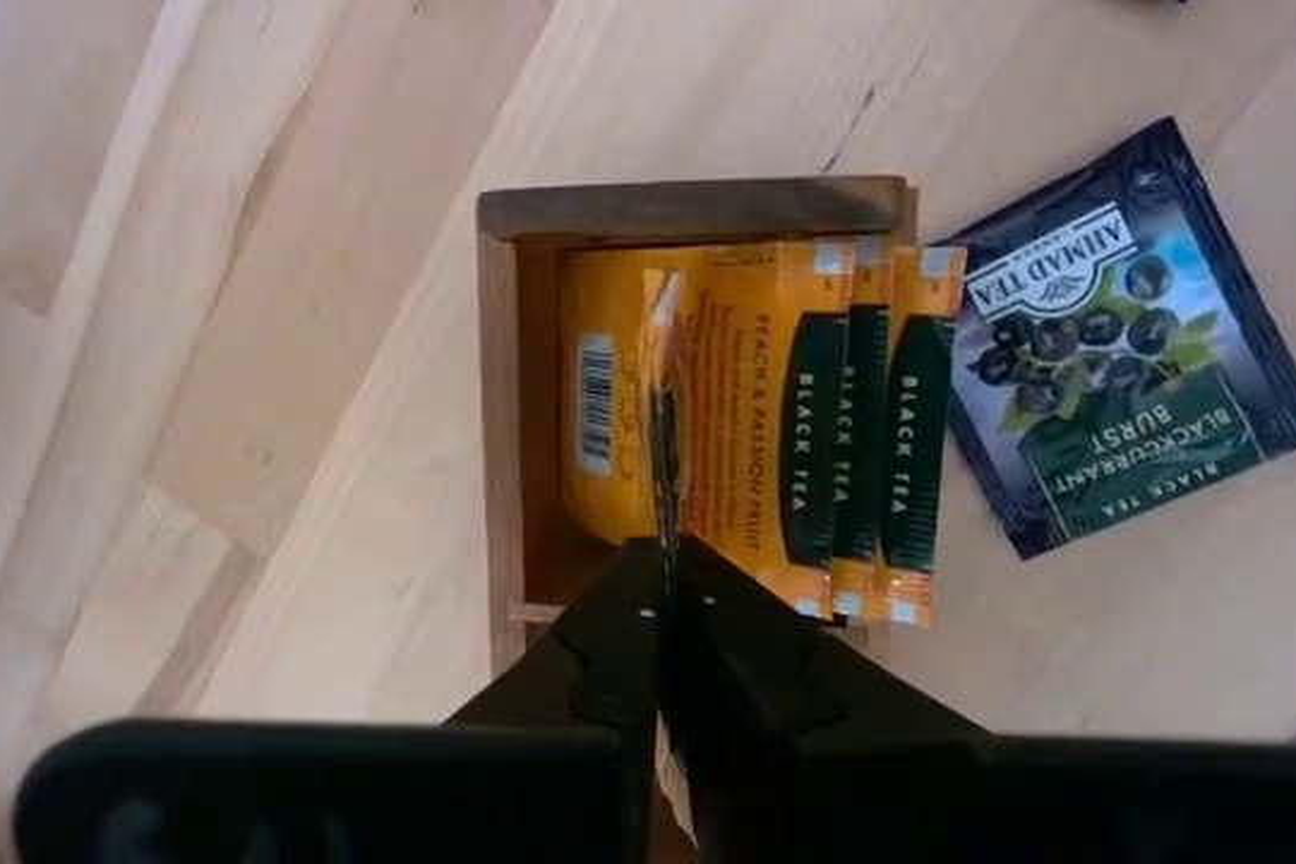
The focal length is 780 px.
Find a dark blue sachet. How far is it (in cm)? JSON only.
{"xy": [1117, 337], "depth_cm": 16.7}
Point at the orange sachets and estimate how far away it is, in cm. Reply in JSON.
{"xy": [817, 411], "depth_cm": 12.5}
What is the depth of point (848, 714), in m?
0.06
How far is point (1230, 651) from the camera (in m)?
0.18
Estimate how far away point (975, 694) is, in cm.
19.2
